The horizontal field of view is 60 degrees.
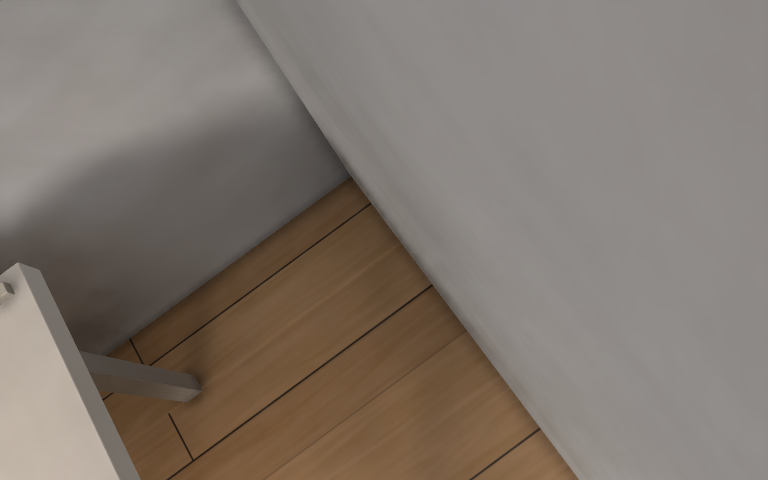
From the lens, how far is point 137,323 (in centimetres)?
173.9

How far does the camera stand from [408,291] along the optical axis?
1658 millimetres

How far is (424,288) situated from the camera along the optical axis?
165.2 cm

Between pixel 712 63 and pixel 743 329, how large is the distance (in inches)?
2.62

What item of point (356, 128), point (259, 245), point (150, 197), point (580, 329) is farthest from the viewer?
point (259, 245)

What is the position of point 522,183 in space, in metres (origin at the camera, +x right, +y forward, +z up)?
(0.043, 0.206, 0.018)

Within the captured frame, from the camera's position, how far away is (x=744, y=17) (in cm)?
7.3

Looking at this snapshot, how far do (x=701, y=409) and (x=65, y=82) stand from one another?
1.048 metres

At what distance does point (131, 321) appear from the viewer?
1712mm

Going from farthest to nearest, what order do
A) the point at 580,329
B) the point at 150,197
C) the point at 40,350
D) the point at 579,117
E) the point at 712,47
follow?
the point at 150,197, the point at 40,350, the point at 580,329, the point at 579,117, the point at 712,47

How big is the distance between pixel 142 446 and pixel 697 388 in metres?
1.726

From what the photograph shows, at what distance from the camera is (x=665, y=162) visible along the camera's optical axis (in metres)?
0.112

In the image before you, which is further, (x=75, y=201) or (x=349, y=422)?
(x=349, y=422)

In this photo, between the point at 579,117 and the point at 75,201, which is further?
the point at 75,201

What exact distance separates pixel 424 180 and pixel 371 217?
131.9 cm

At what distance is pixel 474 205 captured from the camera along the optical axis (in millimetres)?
313

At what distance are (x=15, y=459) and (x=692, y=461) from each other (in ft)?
3.126

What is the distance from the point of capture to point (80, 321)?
5.152 ft

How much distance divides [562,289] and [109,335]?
5.437ft

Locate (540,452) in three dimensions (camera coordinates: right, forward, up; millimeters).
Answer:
(352, 1486, -479)

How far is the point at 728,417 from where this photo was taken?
0.571ft

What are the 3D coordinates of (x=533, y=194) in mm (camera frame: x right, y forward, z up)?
(46, 203, 14)

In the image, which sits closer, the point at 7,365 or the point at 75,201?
the point at 7,365
